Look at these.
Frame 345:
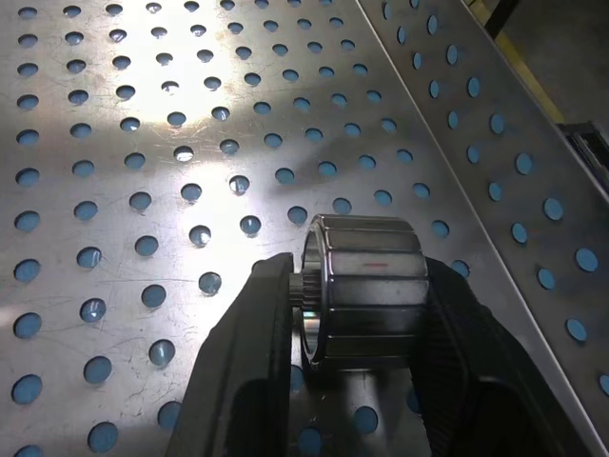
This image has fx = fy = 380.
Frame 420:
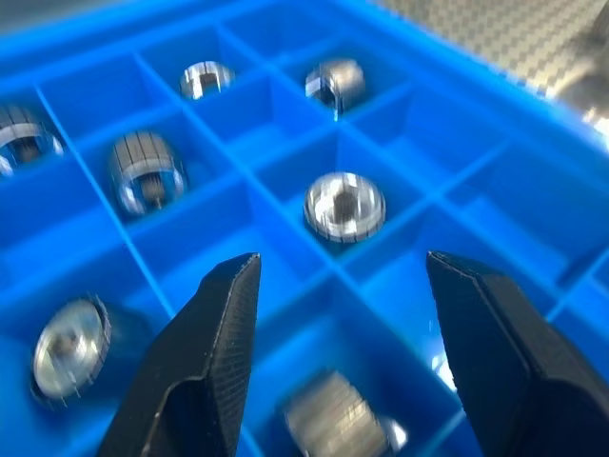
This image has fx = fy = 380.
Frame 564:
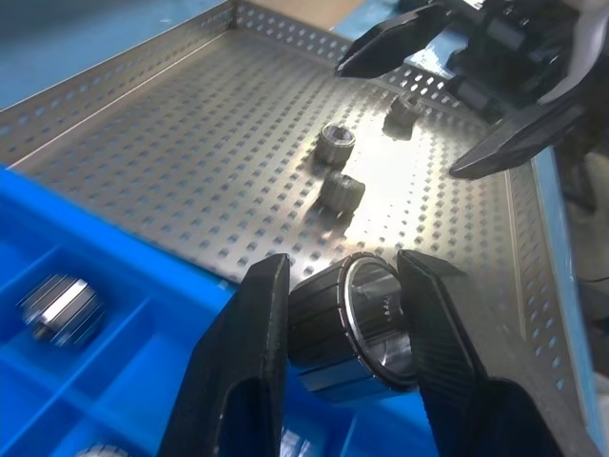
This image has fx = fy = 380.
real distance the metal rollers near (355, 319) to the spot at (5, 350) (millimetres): 177
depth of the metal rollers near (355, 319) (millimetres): 83
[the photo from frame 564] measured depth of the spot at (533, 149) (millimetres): 155
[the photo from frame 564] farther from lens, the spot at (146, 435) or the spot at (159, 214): spot at (159, 214)
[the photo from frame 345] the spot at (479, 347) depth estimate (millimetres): 63
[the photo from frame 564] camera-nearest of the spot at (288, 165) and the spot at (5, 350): spot at (5, 350)
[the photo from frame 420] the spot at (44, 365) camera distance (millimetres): 119
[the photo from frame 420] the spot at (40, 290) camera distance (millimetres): 128
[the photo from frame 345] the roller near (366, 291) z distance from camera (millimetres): 73
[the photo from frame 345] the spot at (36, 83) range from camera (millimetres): 125
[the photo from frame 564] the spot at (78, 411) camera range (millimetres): 156
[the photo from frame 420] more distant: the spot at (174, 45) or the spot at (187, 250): spot at (174, 45)
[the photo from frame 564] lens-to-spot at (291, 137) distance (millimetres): 369
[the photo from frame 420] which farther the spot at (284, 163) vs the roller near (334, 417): spot at (284, 163)
